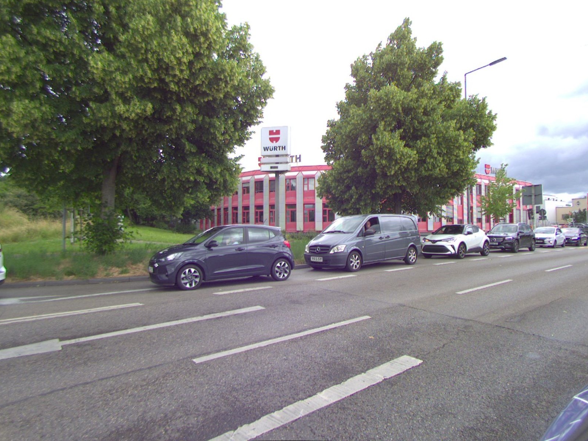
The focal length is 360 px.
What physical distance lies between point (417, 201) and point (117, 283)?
16.0 meters

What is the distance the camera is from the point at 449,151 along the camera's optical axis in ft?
56.4

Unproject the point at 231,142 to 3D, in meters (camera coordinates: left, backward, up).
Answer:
(2.03, -11.81, 2.44)

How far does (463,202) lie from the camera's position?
4420 centimetres

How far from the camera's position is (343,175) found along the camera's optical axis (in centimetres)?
1899

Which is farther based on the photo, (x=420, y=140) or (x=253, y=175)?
(x=253, y=175)

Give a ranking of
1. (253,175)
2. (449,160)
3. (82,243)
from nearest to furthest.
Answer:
(82,243) → (449,160) → (253,175)

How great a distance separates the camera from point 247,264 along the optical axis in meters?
9.01

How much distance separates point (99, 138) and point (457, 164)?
49.1ft

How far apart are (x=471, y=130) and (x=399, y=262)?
8.55m

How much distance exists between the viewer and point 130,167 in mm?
11183

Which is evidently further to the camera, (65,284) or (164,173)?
(164,173)

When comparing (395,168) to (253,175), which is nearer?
(395,168)

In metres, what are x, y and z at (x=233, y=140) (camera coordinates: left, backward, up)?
(2.19, -13.08, 2.76)

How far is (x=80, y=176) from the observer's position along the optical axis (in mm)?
12144

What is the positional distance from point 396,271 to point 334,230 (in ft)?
7.73

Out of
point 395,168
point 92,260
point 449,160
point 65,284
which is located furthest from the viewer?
point 449,160

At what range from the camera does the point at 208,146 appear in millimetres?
11720

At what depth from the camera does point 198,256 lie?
841cm

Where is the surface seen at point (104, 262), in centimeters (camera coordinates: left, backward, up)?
(575, -1105, -124)

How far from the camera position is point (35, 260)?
408 inches

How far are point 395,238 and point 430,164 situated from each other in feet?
19.1

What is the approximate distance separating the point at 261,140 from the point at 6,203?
24432 mm
